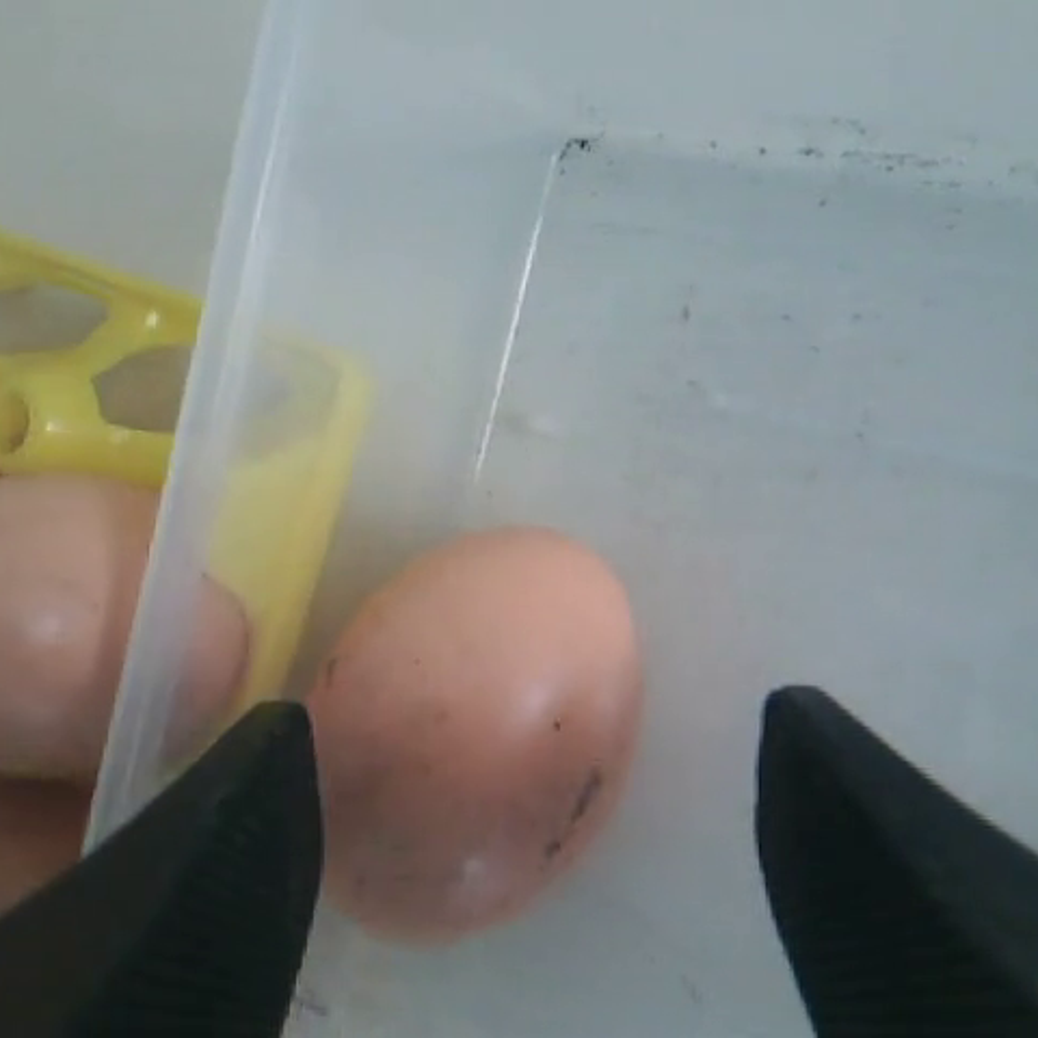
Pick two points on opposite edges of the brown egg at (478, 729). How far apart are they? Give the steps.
Real size ≈ 4.6 cm
Edges: (458, 541), (499, 919)
Size in the image = √((499 − 458)² + (919 − 541)²) = 380 px
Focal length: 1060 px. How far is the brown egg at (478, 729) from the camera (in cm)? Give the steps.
Depth = focal length × real size / size in the image = 1060 × 4.6 / 380 = 12.8 cm
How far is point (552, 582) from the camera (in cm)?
13.2
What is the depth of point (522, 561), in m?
0.13
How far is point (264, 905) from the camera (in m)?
0.09
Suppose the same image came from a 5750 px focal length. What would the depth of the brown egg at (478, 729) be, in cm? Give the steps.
Depth = focal length × real size / size in the image = 5750 × 4.6 / 380 = 69.6 cm
